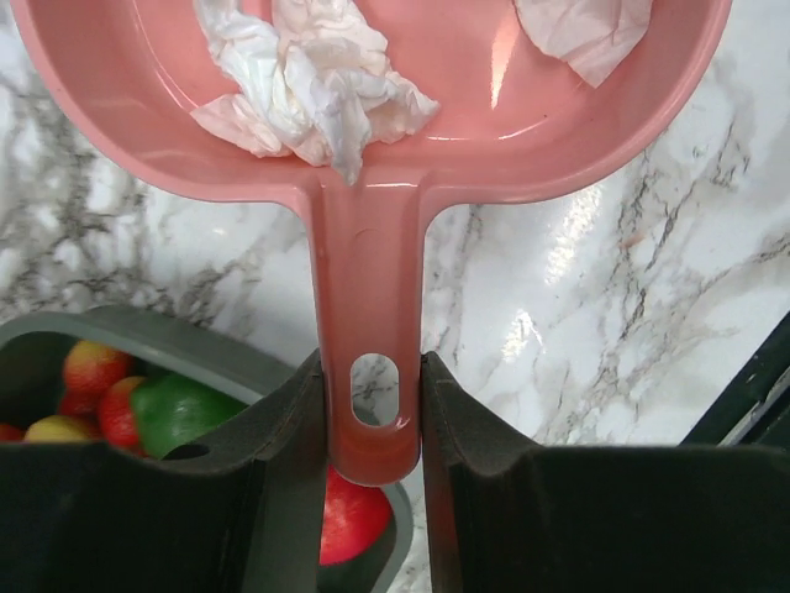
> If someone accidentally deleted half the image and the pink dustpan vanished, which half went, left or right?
Right.
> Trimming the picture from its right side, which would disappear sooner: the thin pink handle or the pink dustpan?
The pink dustpan.
